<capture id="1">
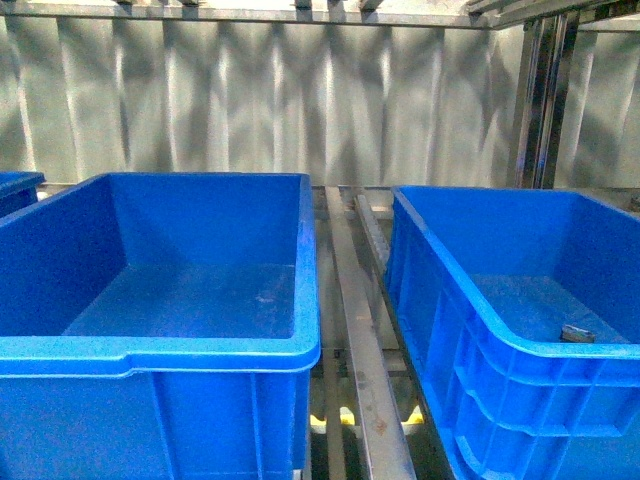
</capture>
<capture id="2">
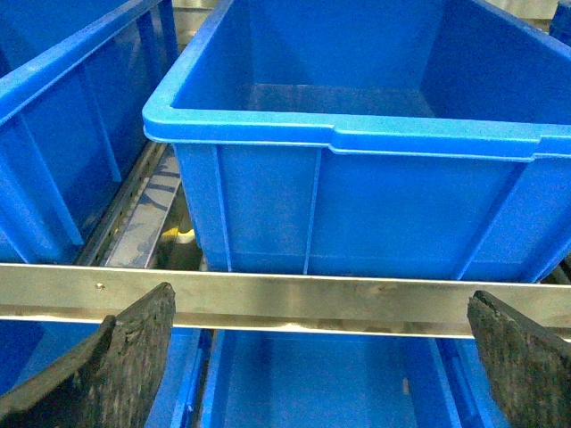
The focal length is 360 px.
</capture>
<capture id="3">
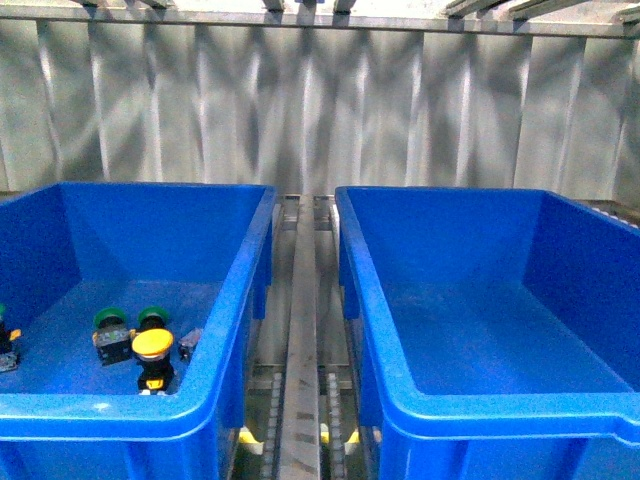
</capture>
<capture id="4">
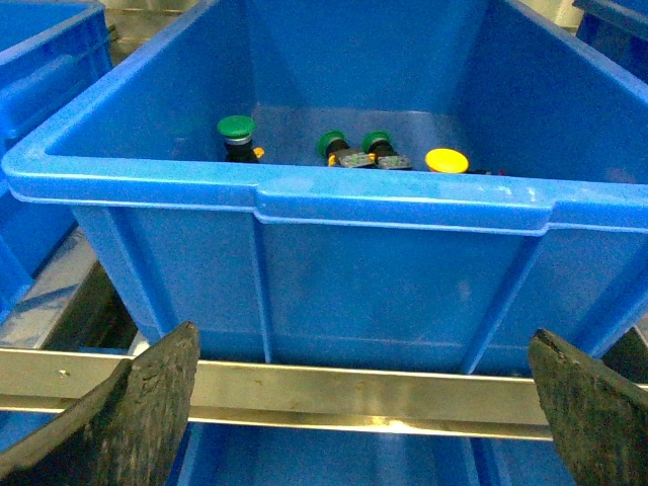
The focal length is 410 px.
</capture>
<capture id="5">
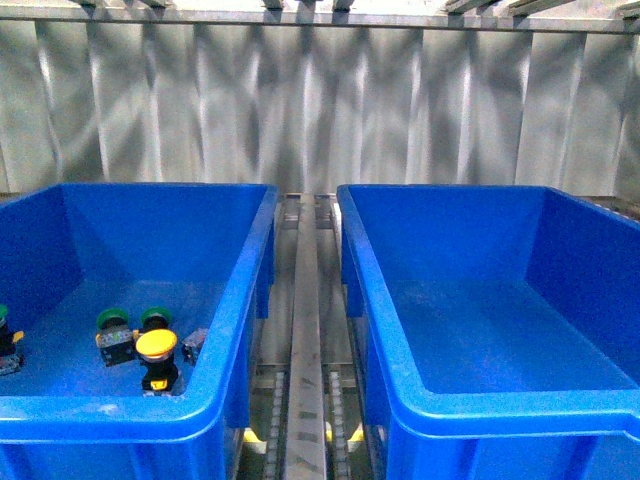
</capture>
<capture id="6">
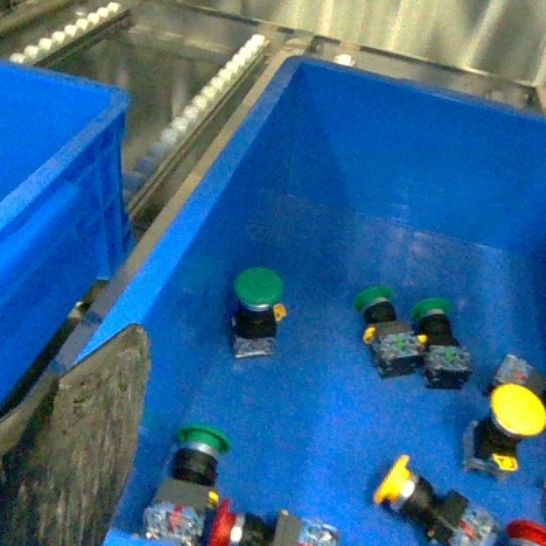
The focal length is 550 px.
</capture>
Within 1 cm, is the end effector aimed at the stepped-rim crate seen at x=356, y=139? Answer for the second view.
No.
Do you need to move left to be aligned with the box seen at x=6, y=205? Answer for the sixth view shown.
Yes.
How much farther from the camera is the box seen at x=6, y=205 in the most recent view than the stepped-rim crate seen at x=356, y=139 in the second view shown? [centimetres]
12.9
